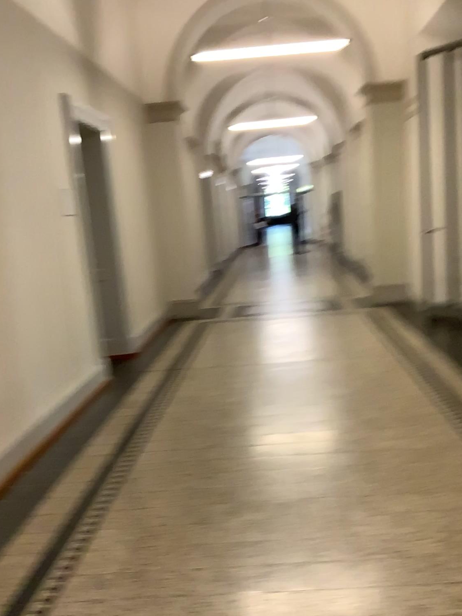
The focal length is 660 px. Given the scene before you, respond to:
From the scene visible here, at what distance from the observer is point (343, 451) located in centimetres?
387

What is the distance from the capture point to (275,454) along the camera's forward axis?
391cm

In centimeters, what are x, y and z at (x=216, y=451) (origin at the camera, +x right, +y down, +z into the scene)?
(-9, 88, 404)

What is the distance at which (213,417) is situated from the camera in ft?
15.5

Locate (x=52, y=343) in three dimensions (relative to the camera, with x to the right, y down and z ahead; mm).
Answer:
(-1276, 256, 4774)

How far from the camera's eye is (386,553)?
2675 millimetres

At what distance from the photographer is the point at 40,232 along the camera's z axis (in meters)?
4.68

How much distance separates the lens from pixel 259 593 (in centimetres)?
247

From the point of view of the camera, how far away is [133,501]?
3.43 m

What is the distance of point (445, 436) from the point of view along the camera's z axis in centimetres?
398

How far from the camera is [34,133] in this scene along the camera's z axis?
15.6 feet

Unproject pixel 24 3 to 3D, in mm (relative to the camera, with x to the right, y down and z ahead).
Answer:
(-1478, -2186, 4860)

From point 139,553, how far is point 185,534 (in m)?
0.23
